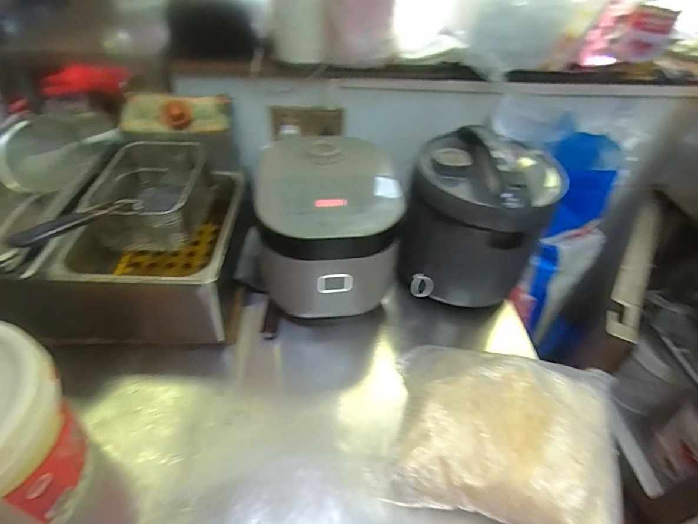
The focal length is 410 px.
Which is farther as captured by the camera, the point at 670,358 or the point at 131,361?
the point at 670,358

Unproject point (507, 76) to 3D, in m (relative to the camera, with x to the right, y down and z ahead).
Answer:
(0.371, -0.435, 0.959)

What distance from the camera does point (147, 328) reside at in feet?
2.46

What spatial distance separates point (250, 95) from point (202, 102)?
104 mm

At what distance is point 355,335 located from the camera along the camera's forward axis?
0.83 metres

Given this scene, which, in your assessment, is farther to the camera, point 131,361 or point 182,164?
point 182,164

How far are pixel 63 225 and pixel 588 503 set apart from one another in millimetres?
733

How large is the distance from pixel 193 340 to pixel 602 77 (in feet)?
3.65

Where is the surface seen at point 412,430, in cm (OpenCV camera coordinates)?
(9.2, 24.3, 58.8)

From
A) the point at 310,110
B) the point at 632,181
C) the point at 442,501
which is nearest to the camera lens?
the point at 442,501

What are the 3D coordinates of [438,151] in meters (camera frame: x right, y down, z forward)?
(0.167, -0.207, 0.763)

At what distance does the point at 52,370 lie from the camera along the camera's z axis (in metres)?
0.51

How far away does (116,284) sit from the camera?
2.142ft

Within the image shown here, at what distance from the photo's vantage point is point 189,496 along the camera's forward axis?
598mm

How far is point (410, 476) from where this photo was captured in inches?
21.39

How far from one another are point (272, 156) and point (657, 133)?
3.253ft

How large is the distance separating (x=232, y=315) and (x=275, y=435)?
243 mm

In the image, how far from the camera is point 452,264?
0.83 meters

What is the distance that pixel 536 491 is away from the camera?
0.51 m

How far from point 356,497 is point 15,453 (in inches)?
16.96

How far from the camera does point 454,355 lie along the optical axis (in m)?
0.71

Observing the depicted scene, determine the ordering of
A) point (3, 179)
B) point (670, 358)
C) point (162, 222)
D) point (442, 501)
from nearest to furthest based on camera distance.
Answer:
1. point (442, 501)
2. point (162, 222)
3. point (3, 179)
4. point (670, 358)

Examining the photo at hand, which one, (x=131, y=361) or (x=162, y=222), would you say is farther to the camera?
(x=131, y=361)
